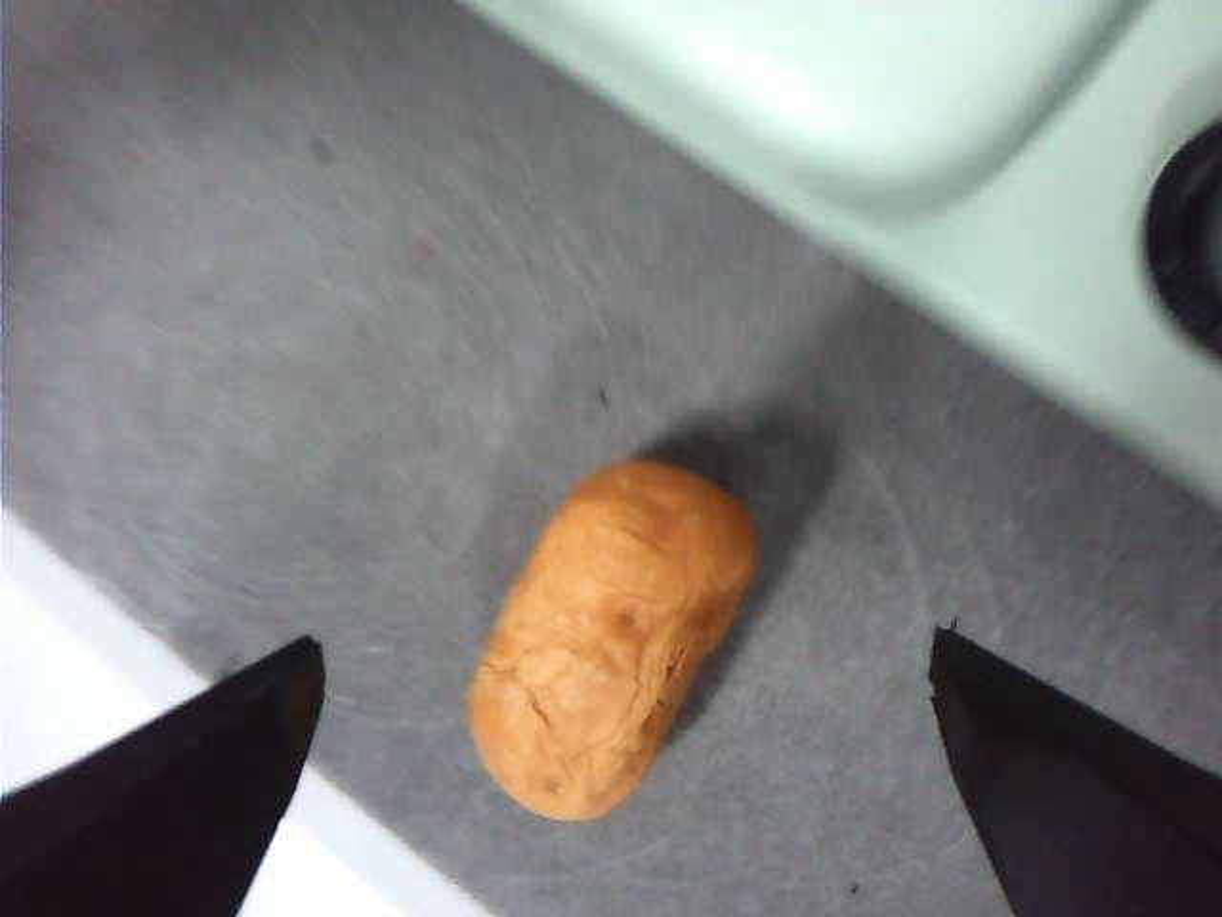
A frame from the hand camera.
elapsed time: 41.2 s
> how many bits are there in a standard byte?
eight bits
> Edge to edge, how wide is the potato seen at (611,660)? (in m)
0.046 meters
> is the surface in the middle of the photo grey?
yes, the surface is grey.
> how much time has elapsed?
41.2 s
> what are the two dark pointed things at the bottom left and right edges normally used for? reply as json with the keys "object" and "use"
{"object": "gripper fingers", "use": "grasping and holding things"}
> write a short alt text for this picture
a wrinkly orange-brown oblong object lies on a grey surface between two dark gripper fingers, with a pale green object nearby.
